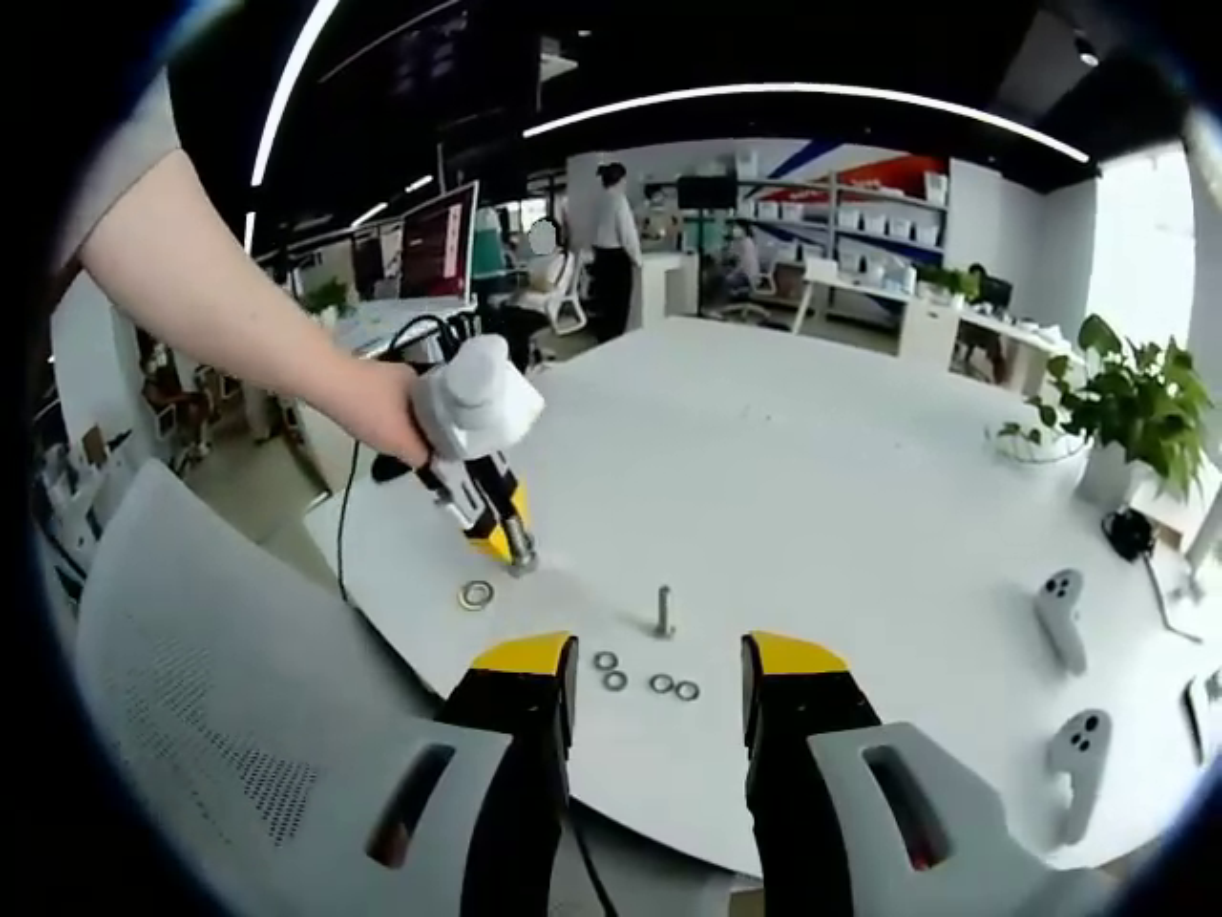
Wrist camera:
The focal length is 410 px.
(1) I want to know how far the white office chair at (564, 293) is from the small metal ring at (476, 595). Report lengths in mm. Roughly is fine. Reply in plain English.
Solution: Around 2664 mm.
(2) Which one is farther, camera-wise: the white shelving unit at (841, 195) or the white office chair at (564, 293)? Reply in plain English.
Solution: The white shelving unit sits farther back.
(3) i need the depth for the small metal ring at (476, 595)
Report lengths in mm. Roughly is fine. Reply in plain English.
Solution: It's roughly 343 mm from the lens.
